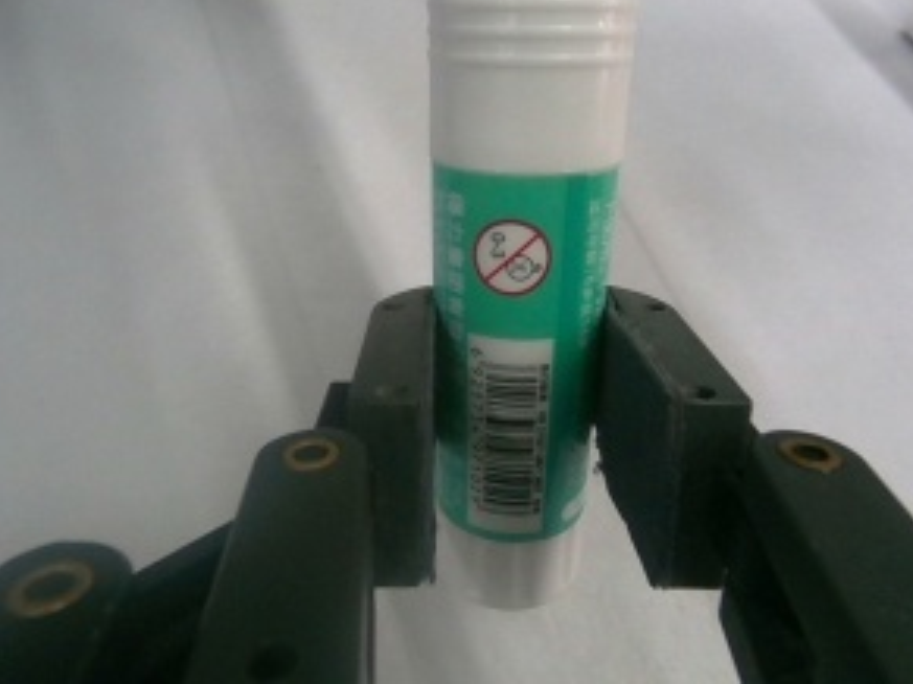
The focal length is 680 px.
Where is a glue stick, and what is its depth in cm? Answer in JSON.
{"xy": [534, 7], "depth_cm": 7.4}
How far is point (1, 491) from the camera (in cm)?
13.1
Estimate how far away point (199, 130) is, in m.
0.178
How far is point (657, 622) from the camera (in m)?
0.139
